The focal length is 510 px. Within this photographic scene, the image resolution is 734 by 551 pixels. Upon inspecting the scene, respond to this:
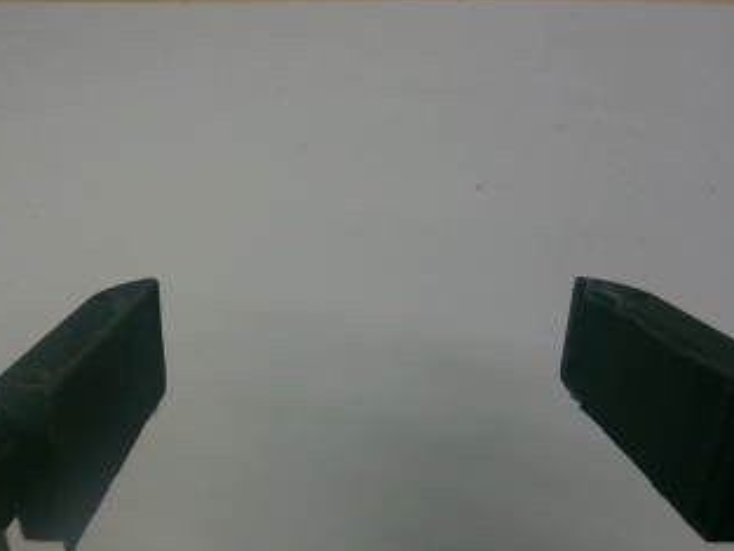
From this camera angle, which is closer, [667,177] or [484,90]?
[667,177]

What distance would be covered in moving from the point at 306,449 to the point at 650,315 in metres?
0.107

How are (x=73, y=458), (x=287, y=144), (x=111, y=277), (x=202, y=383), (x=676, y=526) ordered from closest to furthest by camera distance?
(x=73, y=458), (x=676, y=526), (x=202, y=383), (x=111, y=277), (x=287, y=144)

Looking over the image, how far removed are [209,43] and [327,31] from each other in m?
0.077

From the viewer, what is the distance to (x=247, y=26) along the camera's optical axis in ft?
1.079

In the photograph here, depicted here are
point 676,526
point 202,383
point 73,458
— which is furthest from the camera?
point 202,383

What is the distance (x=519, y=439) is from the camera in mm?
155

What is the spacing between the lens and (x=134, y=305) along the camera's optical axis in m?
0.080

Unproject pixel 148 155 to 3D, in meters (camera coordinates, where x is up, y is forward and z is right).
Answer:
(0.062, 0.253, -0.113)

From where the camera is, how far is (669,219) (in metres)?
0.203

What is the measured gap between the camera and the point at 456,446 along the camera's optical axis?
15.4 centimetres

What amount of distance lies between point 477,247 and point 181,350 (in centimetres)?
11.7

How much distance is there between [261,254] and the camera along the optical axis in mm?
206

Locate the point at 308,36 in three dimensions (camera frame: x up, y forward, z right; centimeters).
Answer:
(14.9, 31.4, -3.7)

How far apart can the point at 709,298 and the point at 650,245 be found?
0.088 feet

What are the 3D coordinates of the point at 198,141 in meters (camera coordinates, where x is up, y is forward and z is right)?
(0.069, 0.256, -0.087)

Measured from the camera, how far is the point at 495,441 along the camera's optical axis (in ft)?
0.508

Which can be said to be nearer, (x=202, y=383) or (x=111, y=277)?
(x=202, y=383)

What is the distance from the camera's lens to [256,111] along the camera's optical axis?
0.268 meters

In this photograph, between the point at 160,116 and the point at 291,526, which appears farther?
the point at 160,116

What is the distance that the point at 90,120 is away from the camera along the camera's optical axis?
0.278 m

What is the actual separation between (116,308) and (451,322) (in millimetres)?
124

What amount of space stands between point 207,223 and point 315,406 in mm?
100
